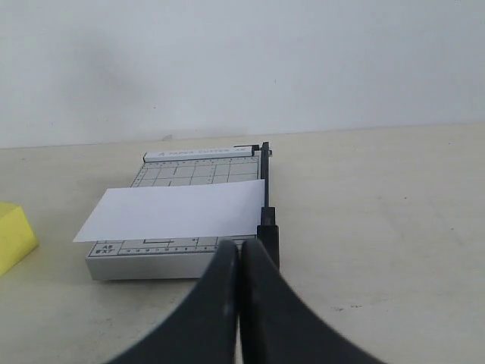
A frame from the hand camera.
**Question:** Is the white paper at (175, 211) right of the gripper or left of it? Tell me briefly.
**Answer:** Going by the photo, left.

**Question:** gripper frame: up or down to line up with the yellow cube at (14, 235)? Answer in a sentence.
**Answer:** For pointing at the yellow cube at (14, 235), the required vertical shift in the tool frame is down.

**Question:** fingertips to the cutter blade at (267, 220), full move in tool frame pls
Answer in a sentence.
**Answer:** You'd move 2.9 centimetres right, 10.3 centimetres down and 21.9 centimetres forward.

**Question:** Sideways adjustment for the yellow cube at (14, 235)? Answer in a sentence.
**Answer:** My estimate is 26.0 centimetres left.

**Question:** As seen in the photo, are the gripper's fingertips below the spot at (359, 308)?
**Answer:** No.

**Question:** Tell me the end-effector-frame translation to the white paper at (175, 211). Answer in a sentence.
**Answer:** Using the gripper's own axes, the move from the fingertips to the white paper at (175, 211) is 7.4 centimetres left, 13.1 centimetres down and 29.3 centimetres forward.

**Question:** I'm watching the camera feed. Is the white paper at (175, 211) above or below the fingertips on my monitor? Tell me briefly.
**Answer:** In the picture, the white paper at (175, 211) is above the fingertips.

